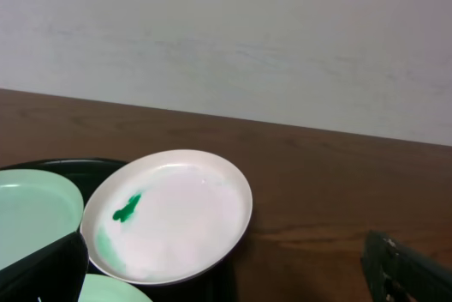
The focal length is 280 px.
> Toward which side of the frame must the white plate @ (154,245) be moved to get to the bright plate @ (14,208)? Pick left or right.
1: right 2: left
2
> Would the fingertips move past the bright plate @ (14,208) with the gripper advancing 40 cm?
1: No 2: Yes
2
